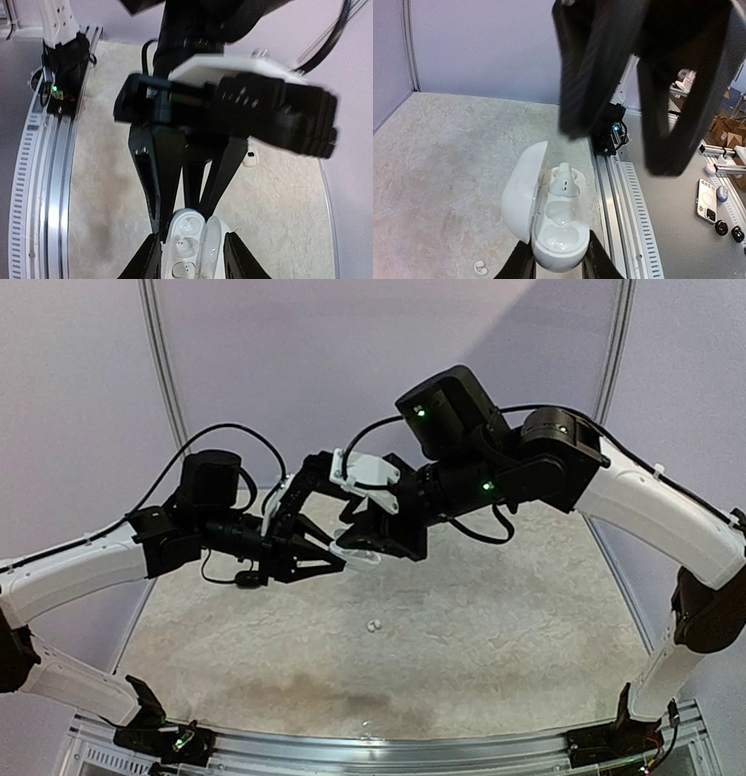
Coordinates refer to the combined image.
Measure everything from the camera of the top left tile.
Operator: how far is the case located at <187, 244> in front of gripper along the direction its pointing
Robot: 0.9 inches
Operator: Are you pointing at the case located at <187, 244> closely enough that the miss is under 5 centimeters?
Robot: yes
